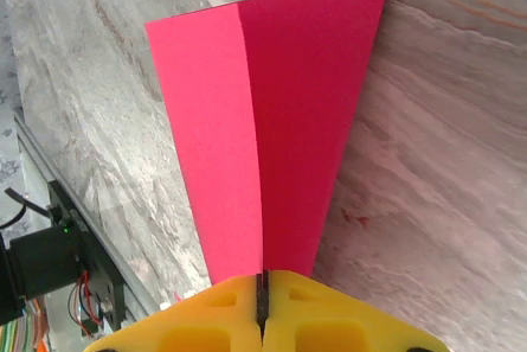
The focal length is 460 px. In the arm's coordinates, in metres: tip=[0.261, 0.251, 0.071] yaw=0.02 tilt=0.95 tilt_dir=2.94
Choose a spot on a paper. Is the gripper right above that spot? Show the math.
Paper: pixel (286, 68)
Spot straight below the gripper: (438, 212)
Error right in the picture ≈ -0.021 m
Error up in the picture ≈ 0.041 m
Picture right, in the arm's axes = (cos(yaw), sin(yaw)) = (cos(0.02), sin(0.02)) = (1.000, 0.020)
Picture up, in the arm's axes = (-sin(yaw), cos(yaw)) = (-0.020, 1.000)
Move = error right × picture right + error up × picture up = -0.021 × (1.000, 0.020) + 0.041 × (-0.020, 1.000) = (-0.022, 0.041) m
New position = tip + move = (0.261, 0.251) + (-0.022, 0.041) = (0.239, 0.292) m
Length of the move = √((-0.022)² + 0.041²) = 0.047 m
Lined up (within 0.02 m)? 0.047 ≥ 0.02, so no
